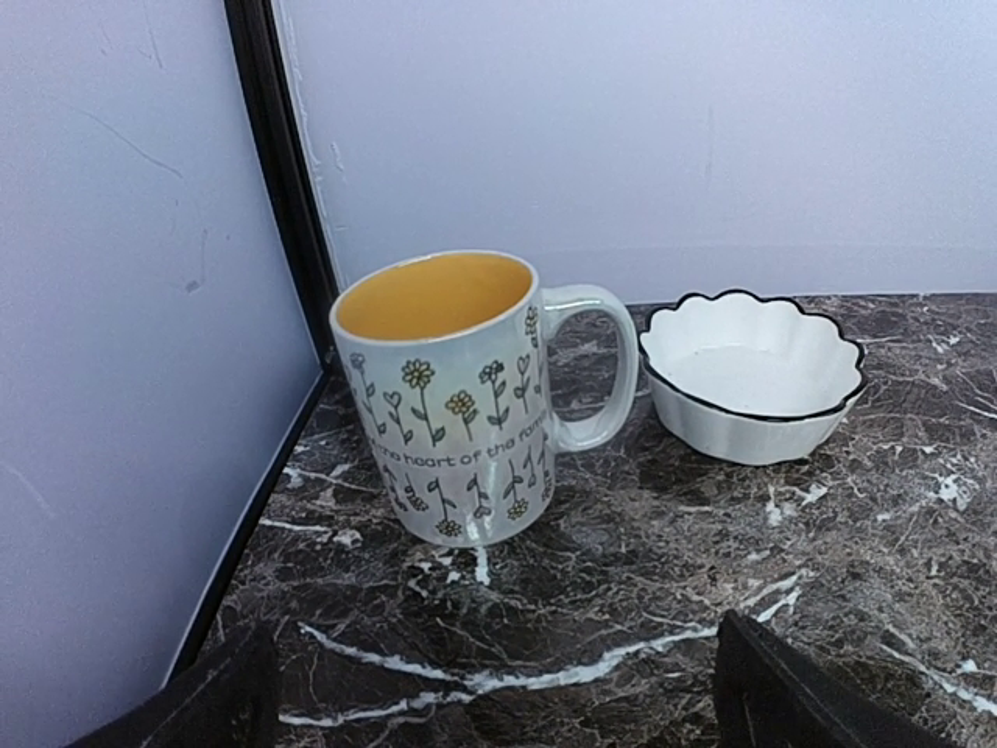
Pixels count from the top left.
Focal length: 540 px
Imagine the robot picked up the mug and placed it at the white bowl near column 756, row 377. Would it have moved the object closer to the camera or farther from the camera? Farther
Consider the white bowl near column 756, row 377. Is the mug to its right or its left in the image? Left
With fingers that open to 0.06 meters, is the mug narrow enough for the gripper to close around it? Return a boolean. False
